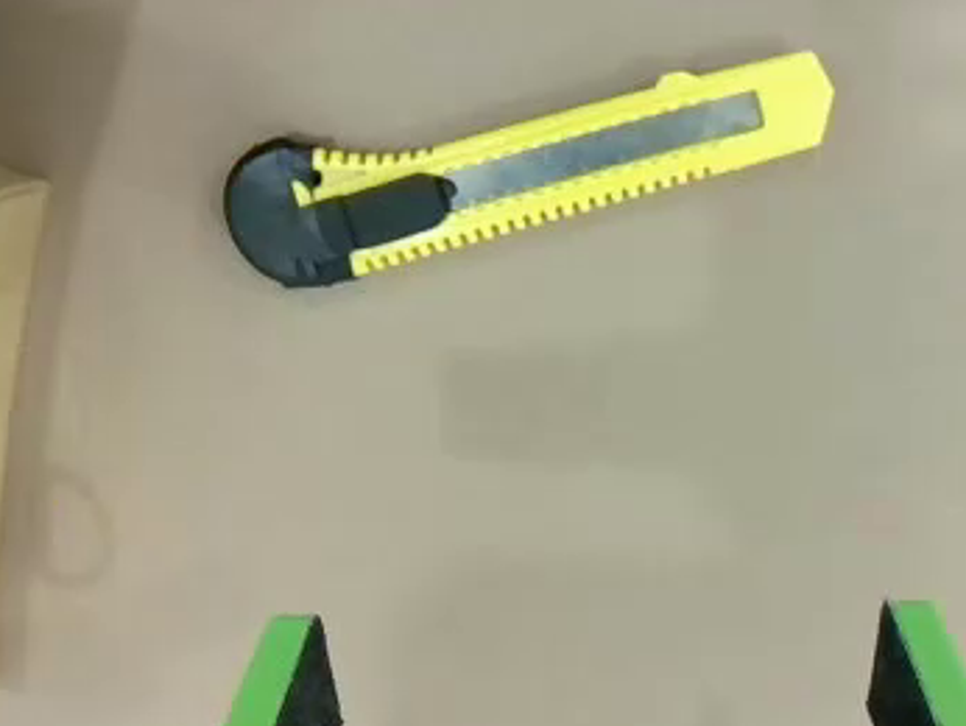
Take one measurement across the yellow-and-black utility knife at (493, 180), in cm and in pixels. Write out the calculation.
Actual span ~ 14.5 cm
Edge pixels: (230, 224), (825, 125)
Span in pixels = sqrt((825 - 230)**2 + (224 - 125)**2) = 603 px
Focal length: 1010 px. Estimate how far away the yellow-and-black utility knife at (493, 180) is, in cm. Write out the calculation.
Depth = focal length * actual span / span in pixels = 1010 * 14.5 / 603 = 24.3 cm
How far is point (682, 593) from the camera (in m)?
0.28
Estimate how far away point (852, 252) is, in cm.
24.7
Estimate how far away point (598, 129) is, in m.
0.23
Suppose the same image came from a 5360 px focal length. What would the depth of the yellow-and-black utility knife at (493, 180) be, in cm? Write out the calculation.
Depth = focal length * actual span / span in pixels = 5360 * 14.5 / 603 = 128.9 cm
